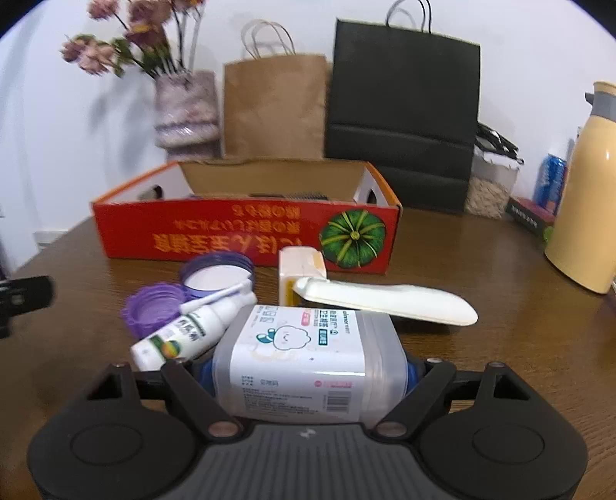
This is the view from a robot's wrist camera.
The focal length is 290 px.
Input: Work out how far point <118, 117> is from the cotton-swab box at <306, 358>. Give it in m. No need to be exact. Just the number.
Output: 0.79
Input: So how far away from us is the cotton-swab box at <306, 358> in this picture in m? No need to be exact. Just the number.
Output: 0.10
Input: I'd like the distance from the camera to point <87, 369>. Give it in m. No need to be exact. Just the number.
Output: 0.15
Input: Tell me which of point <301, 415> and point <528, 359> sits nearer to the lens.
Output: point <301, 415>
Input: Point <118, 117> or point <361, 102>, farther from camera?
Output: point <118, 117>
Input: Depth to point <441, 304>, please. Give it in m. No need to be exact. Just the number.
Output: 0.18
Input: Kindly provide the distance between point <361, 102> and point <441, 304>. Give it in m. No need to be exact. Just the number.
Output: 0.37
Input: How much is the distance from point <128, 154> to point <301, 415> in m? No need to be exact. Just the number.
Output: 0.77
